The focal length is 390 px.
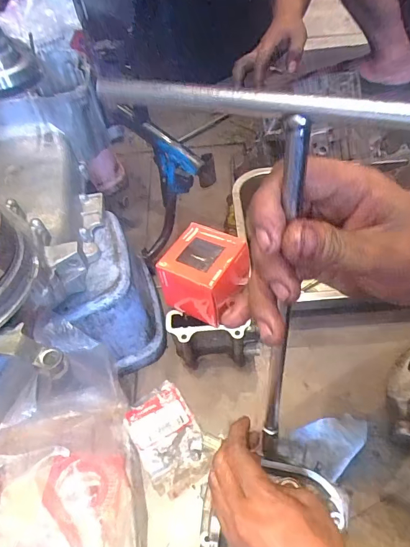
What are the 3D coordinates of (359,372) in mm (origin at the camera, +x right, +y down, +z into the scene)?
(200, 128, 507)

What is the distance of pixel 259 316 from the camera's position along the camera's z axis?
199mm

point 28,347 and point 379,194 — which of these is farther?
point 28,347

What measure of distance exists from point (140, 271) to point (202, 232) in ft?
0.618

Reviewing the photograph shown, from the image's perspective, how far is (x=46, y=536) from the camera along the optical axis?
330 millimetres

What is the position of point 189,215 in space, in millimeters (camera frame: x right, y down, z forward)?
(-28, -102, 690)

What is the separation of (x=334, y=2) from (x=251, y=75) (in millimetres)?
1341

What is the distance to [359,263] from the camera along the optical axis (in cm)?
18.6

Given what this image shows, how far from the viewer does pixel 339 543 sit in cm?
27.2

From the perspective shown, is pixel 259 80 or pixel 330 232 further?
pixel 259 80

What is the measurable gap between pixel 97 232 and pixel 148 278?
0.126 meters

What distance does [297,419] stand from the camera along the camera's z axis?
474 mm

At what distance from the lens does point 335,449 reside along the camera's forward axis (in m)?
0.426

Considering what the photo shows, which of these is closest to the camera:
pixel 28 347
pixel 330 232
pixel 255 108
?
pixel 255 108

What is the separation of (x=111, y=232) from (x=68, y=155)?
5.46 inches

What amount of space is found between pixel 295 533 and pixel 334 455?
0.585 ft

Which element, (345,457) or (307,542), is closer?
(307,542)

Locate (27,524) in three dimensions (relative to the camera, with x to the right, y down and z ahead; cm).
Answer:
(-15.0, 21.3, 33.2)

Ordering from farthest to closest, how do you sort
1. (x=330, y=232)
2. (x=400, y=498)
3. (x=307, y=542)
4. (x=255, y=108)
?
(x=400, y=498), (x=307, y=542), (x=330, y=232), (x=255, y=108)

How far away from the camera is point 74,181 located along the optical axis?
53.9cm

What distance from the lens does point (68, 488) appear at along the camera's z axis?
41.7 cm

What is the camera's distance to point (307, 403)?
0.490 meters

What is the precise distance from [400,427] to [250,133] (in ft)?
2.253
